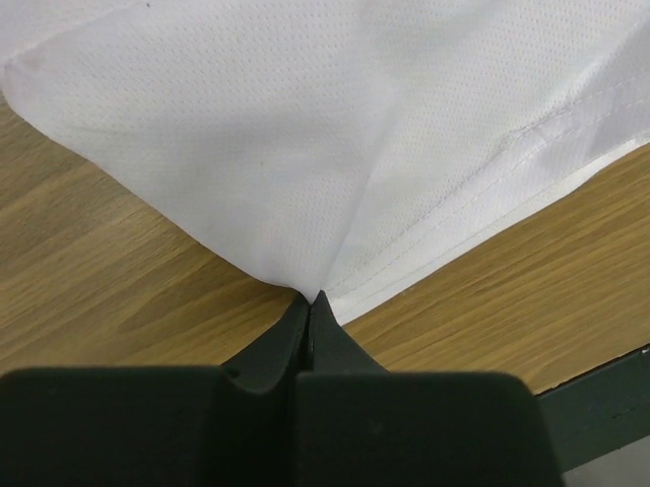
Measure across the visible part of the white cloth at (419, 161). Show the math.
True size ≈ 17.6 cm
Edge pixels: (91, 161), (612, 161)
Apparent size = 612 - 91 = 521 px
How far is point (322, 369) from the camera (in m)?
0.077
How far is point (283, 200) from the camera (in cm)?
12.8
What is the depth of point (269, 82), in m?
0.105
